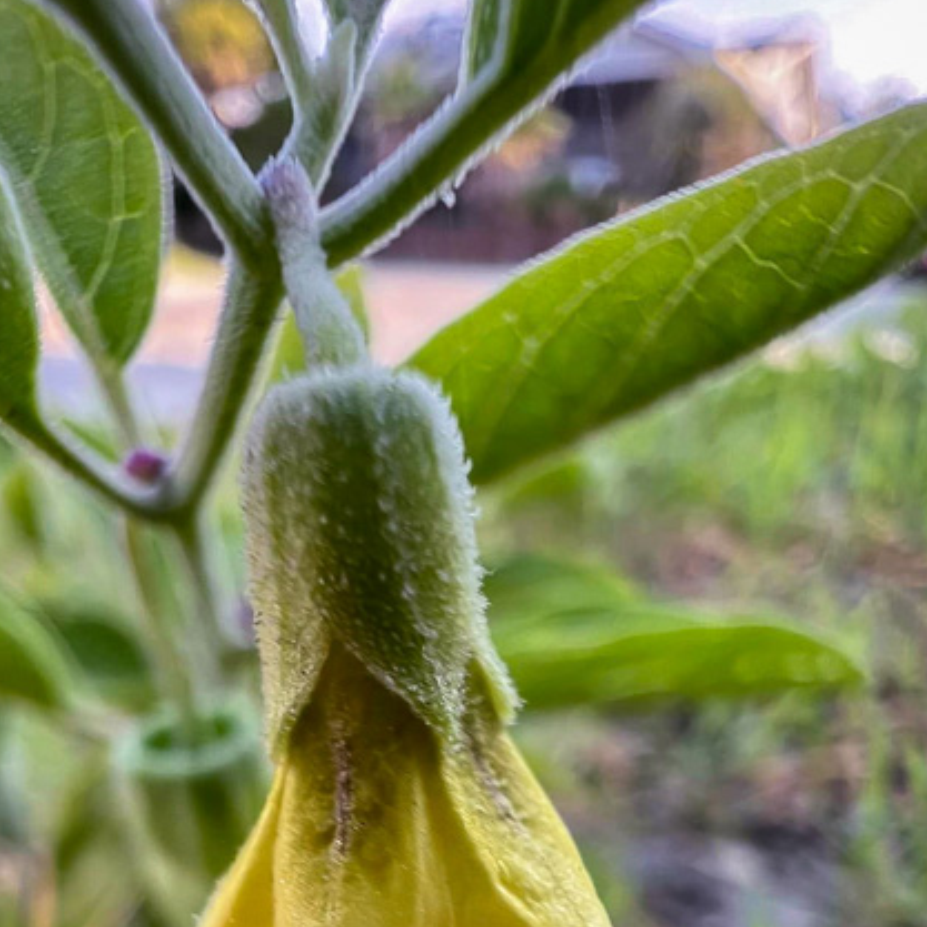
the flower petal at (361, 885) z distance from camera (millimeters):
53
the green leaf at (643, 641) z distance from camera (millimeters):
77
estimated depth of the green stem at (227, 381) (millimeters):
62
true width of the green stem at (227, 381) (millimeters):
2
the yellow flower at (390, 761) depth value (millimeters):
55
